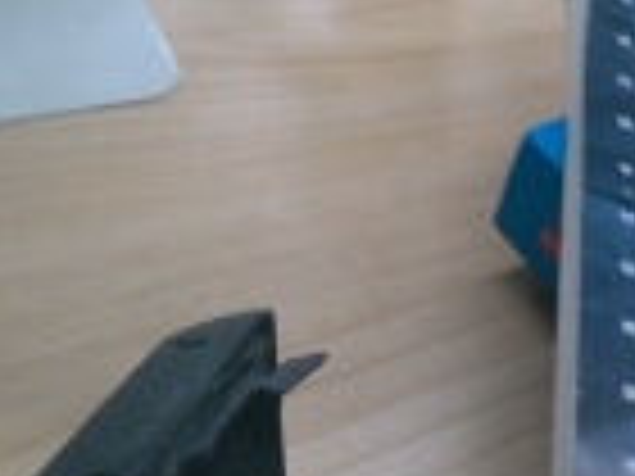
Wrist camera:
Q1. depth of the spot at pixel (x=346, y=47)
(A) 18.4 cm (B) 28.8 cm (C) 11.7 cm
A1. B

Q2. How much greater is the camera distance to the spot at pixel (x=179, y=102) than to the spot at pixel (x=523, y=432)?
(A) 44.4 cm (B) 11.6 cm (C) 6.0 cm (D) 22.7 cm
A2. C

Q3. I'm trying to tell which is farther from the camera, the spot at pixel (x=292, y=6) or the spot at pixel (x=233, y=301).
(A) the spot at pixel (x=233, y=301) (B) the spot at pixel (x=292, y=6)
A3. B

Q4. How much distance separates the camera from the spot at pixel (x=537, y=197)?
(A) 20.3 cm (B) 58.5 cm (C) 34.5 cm
A4. A

